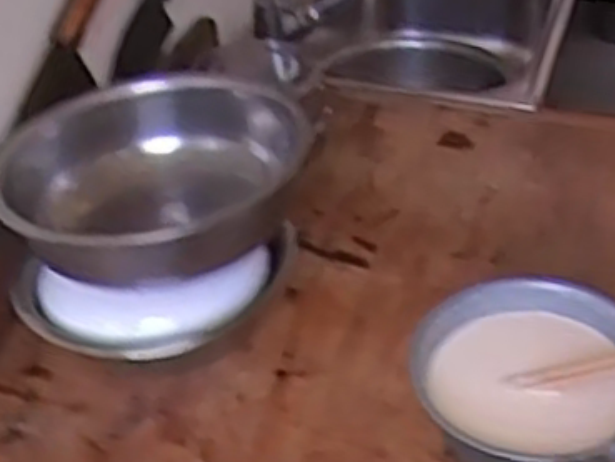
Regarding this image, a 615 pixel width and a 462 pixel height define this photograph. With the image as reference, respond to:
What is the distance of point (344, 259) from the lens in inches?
38.71

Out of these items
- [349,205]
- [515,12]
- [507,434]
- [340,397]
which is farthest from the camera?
[515,12]

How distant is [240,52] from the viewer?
1137mm

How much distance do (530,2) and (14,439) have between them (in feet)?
3.373

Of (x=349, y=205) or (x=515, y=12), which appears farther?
(x=515, y=12)

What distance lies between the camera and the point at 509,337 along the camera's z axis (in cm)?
81.8

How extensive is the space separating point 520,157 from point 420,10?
2.024ft

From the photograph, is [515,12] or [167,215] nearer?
[167,215]

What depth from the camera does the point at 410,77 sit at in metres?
1.516

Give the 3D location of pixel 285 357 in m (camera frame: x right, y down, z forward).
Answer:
(-0.017, 0.102, 0.885)

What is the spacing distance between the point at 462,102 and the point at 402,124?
3.14 inches

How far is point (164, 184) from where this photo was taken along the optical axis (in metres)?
0.933

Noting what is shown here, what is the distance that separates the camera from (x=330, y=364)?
0.878 m

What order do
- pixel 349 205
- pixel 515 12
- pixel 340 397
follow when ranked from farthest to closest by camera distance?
pixel 515 12, pixel 349 205, pixel 340 397

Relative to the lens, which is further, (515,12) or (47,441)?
(515,12)

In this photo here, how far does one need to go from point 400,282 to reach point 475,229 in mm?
114

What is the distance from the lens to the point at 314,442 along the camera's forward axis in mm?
817

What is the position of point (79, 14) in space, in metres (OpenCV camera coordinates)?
(-0.201, -0.192, 0.950)

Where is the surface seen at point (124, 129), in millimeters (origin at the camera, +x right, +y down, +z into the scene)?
(-157, -88, 927)

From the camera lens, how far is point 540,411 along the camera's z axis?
77.7 centimetres

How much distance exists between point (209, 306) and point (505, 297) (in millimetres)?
231

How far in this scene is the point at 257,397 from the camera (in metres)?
0.861

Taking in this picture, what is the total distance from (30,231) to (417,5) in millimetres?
1011
